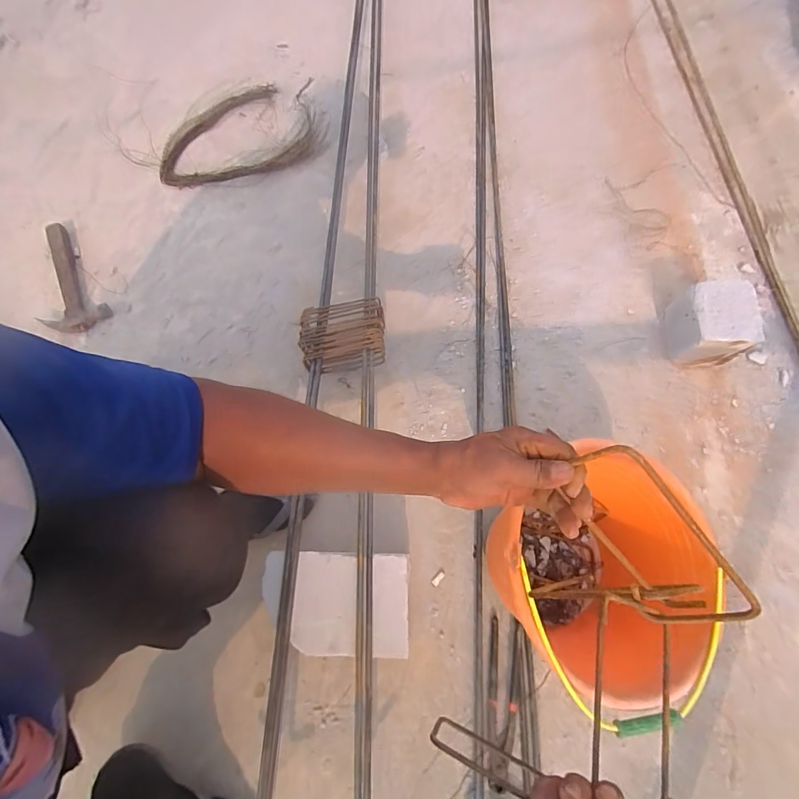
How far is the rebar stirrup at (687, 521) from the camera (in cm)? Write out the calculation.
Opposite edges: (579, 455), (711, 622)
Physical size ~ 16.2 cm
Size in the image = sqrt((711 - 579)**2 + (622 - 455)**2) = 213 px
Focal length ~ 420 px
Distance from the camera = focal length * physical size / size in the image = 420 * 16.2 / 213 = 31.9 cm
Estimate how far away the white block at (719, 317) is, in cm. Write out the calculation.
Opposite edges: (662, 323), (763, 323)
Physical size ~ 20.6 cm
Size in the image = 763 - 662 = 101 px
Distance from the camera = focal length * physical size / size in the image = 420 * 20.6 / 101 = 85.7 cm
